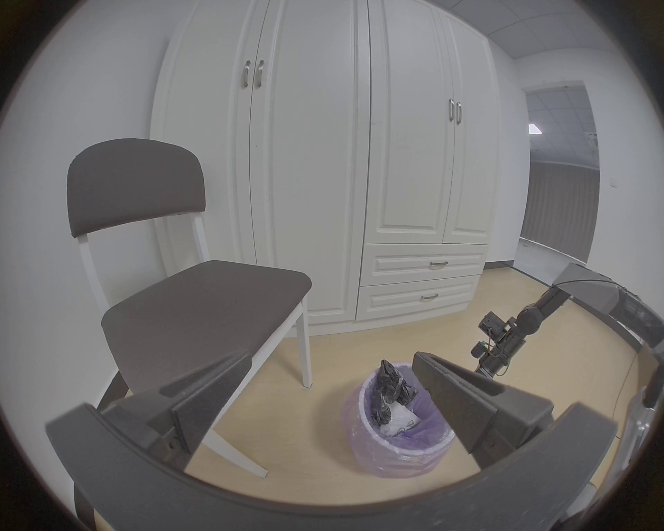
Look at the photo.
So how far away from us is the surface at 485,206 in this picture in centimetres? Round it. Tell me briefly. Estimated at 72 centimeters.
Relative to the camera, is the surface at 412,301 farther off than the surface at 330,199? Yes
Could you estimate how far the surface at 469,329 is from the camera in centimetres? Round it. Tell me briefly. The surface at 469,329 sits about 82 centimeters away.
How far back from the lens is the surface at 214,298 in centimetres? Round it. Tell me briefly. The depth is 30 centimeters.
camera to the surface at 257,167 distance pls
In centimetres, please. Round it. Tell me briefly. I'd estimate 51 centimeters.
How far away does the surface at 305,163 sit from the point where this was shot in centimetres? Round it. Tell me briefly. 53 centimeters, roughly.
